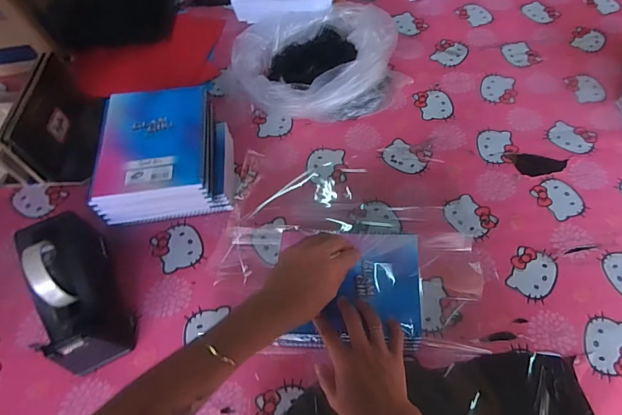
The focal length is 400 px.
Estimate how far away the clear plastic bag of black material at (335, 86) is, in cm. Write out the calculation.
Endpoints: (228, 76), (398, 76)
Real size ≈ 32.6 cm
Size in pixels = 398 − 228 = 170 px
Distance = focal length × real size ÷ size in pixels = 400 × 32.6 ÷ 170 = 76.7 cm
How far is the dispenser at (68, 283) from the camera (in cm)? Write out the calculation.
Endpoints: (40, 220), (100, 367)
Real size ≈ 21.2 cm
Size in pixels = √((100 − 40)² + (367 − 220)²) = 159 px
Distance = focal length × real size ÷ size in pixels = 400 × 21.2 ÷ 159 = 53.3 cm
